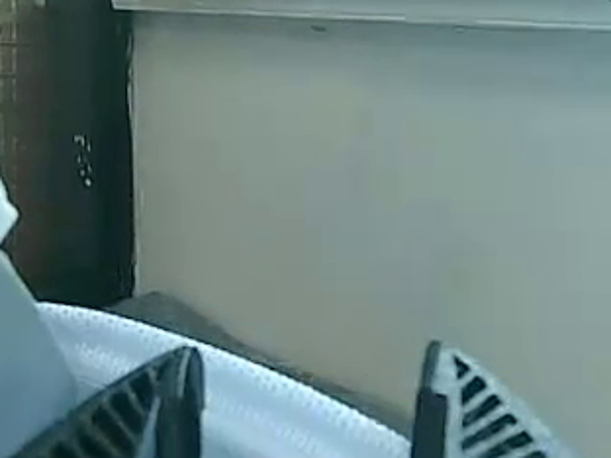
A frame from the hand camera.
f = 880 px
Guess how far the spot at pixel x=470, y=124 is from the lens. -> ~0.463 m
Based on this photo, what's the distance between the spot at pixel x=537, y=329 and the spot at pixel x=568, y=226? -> ~0.060 m
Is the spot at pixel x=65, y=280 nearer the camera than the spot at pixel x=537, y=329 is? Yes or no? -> no
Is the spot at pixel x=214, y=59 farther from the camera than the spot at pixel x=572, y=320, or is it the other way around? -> the spot at pixel x=214, y=59
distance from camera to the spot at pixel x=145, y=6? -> ~0.607 m
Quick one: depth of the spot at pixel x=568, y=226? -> ~0.439 m
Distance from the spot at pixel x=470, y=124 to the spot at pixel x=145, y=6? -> ~0.264 m
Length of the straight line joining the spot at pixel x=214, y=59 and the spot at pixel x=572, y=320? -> ~0.287 m
